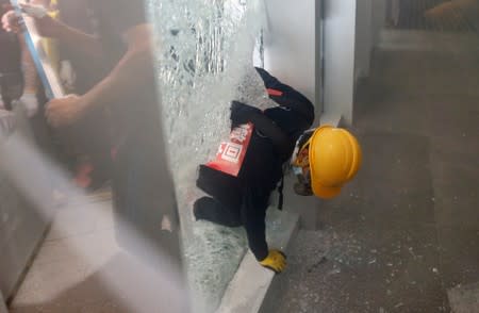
The red and white label at (x=233, y=150) — depth, in m? Round it.
That's 2.5 m.
The yellow hard hat at (x=332, y=160) — depth, in m? Round it.
That's 2.6 m.
Pixel (x=346, y=211) — depth, in m? Round it.
That's 3.3 m.
Pixel (x=279, y=223) — depth, in m? Round it.
That's 3.1 m.
Pixel (x=218, y=141) — depth, in m? Round it.
That's 2.5 m.
Pixel (x=444, y=260) — depth, in m? Round it.
That's 2.9 m.
